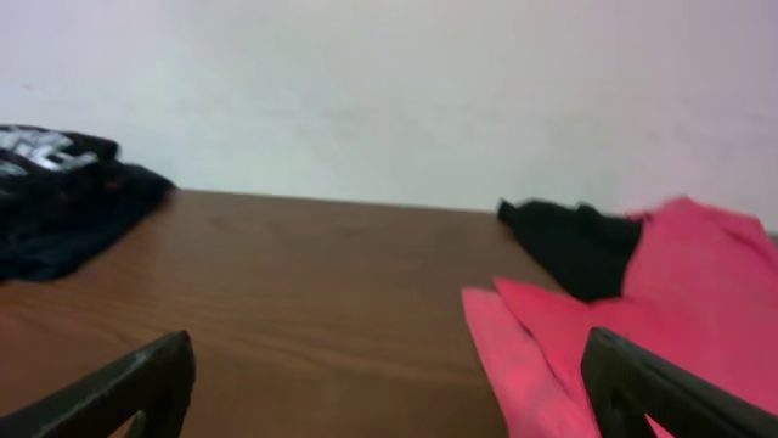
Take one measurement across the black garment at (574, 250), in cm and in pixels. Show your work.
True span ≈ 14.1 cm
Opposite edges: (513, 232), (626, 265)
Apparent span = √((626 - 513)² + (265 - 232)²) = 118 px
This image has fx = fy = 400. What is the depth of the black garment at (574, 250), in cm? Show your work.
Depth = focal length · true span / apparent span = 400 · 14.1 / 118 = 47.8 cm
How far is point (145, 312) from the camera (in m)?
0.396
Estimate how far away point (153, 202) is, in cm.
62.0
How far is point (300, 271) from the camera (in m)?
0.467
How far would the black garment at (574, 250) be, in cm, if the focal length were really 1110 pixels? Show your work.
Depth = focal length · true span / apparent span = 1110 · 14.1 / 118 = 132.6 cm
